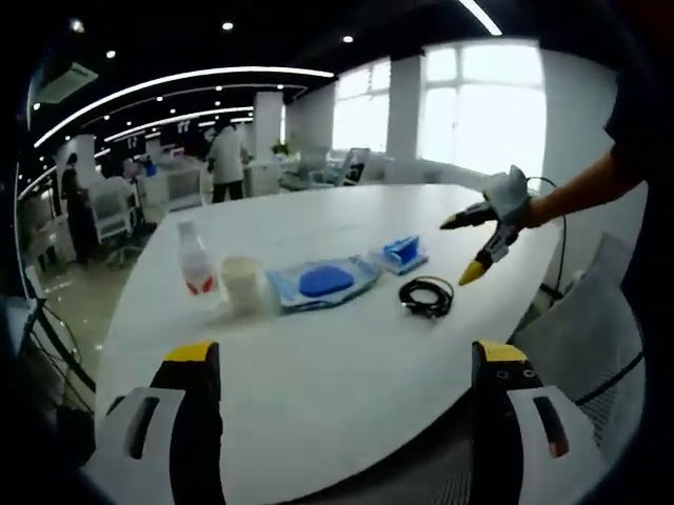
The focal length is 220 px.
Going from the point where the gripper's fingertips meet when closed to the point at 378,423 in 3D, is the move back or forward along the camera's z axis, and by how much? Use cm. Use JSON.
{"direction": "forward", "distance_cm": 7.4}

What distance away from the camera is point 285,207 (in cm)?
91.3

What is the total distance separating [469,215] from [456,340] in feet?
0.72

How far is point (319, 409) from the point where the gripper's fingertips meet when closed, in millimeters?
163

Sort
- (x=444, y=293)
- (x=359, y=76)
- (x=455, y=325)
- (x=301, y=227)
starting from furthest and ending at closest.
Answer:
(x=359, y=76) → (x=301, y=227) → (x=444, y=293) → (x=455, y=325)

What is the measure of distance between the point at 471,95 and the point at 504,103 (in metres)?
0.45

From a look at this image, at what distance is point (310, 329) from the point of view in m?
0.33

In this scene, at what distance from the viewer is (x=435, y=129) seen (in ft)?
7.86

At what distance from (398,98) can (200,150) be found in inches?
114.03

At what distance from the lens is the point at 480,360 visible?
81 millimetres

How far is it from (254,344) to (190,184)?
2.14 meters

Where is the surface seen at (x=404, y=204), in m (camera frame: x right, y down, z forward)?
(0.296, -0.236, 1.057)

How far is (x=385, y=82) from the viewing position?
2.77 m

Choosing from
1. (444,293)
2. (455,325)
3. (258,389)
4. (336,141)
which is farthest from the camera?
(336,141)

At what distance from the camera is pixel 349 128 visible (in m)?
3.80

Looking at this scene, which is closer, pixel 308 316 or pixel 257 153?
pixel 308 316

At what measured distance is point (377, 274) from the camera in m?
0.45

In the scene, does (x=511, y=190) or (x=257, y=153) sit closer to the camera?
(x=511, y=190)

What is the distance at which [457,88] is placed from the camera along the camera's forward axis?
6.206ft

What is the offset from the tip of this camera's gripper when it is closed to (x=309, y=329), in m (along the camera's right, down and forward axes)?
(-0.054, 0.071, 0.210)

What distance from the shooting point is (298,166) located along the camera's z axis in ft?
9.86

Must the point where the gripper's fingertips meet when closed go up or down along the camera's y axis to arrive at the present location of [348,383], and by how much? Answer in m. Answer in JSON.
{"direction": "down", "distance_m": 0.117}

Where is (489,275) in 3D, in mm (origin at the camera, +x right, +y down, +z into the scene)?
(376, 59, 492)

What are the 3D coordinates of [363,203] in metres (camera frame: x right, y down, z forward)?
(0.088, -0.228, 1.022)

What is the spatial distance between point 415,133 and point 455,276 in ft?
9.06

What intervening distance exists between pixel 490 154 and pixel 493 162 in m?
0.10

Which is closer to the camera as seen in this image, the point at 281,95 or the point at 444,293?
the point at 444,293
